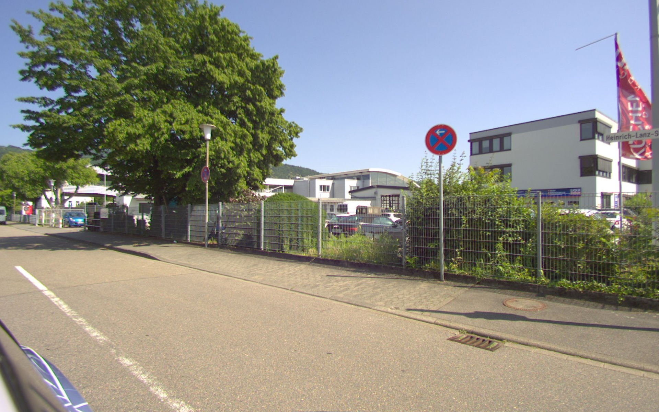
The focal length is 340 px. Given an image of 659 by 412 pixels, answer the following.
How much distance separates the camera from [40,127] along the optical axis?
1399 cm

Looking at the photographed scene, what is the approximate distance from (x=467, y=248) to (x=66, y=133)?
1576cm

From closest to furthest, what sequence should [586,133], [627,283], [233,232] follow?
[627,283], [233,232], [586,133]

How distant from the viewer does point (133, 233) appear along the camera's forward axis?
64.5 feet

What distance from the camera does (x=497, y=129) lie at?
4012 cm

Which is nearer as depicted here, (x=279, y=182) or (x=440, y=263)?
(x=440, y=263)

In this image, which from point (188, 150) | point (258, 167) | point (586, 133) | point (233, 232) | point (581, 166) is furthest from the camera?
point (586, 133)

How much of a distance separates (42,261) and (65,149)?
6.89m

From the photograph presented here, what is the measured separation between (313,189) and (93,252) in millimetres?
61085

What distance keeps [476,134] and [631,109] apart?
1241 inches

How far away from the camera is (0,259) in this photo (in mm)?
11088

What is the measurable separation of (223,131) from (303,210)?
571cm

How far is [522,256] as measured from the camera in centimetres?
663

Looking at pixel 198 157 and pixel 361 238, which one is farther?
pixel 198 157

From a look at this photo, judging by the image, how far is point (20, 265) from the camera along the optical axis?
379 inches

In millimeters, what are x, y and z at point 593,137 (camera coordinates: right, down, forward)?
(29137, -7121, 37086)

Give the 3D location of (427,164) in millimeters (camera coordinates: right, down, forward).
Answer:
(2245, -852, 7485)

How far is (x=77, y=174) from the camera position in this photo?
148 feet

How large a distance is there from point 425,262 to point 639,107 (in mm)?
10943

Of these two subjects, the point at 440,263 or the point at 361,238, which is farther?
the point at 361,238

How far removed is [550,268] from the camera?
21.3 ft

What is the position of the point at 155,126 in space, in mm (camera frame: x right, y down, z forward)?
(-6434, -2883, 13055)

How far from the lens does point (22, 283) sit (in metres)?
7.08
